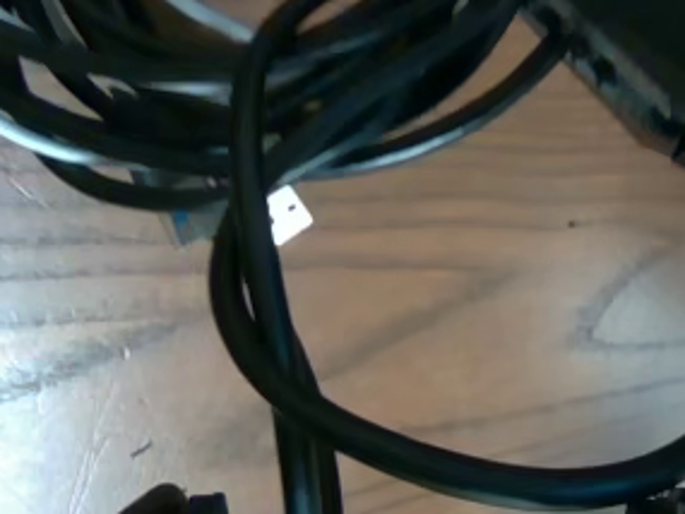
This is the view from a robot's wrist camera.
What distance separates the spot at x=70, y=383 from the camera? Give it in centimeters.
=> 20.1 centimeters.
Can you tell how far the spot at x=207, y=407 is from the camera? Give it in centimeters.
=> 22.5 centimeters.
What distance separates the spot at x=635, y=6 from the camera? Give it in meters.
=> 0.102 meters.
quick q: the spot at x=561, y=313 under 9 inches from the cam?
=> No.
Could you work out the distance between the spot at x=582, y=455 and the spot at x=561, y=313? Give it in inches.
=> 3.4 inches.
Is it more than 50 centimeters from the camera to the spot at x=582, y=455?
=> No.
